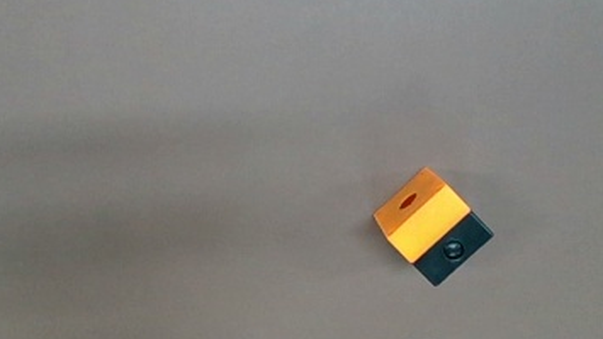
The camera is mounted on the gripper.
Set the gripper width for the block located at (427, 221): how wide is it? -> Approximately 8.6 cm.
